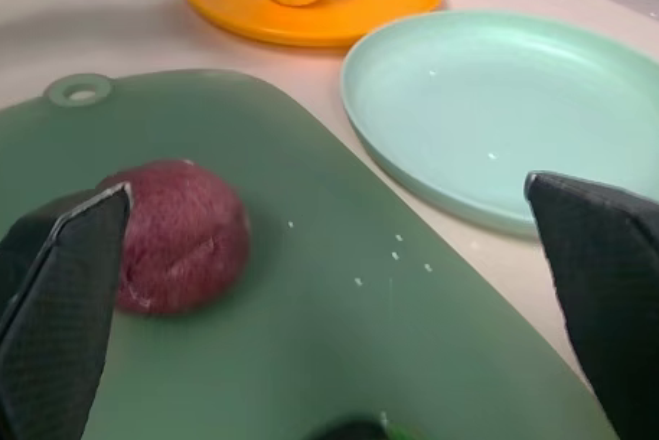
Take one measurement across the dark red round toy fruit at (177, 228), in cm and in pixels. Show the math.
Real size ≈ 5.1 cm
Endpoints: (169, 161), (188, 308)
Size in the image = √((188 - 169)² + (308 - 161)²) = 148 px
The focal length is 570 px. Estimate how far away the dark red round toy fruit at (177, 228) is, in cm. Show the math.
Depth = focal length · real size / size in the image = 570 · 5.1 / 148 = 19.6 cm
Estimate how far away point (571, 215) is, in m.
0.086
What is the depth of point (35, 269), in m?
0.066
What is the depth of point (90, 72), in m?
0.340
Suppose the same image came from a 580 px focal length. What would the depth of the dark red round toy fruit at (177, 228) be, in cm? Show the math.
Depth = focal length · real size / size in the image = 580 · 5.1 / 148 = 20.0 cm
